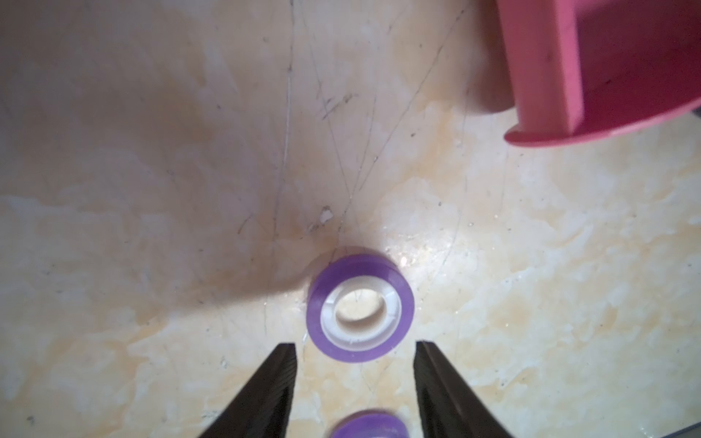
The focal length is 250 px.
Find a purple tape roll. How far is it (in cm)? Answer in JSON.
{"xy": [361, 271], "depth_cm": 11.5}
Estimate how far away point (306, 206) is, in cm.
10.8
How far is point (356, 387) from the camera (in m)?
0.141
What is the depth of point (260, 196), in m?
0.104
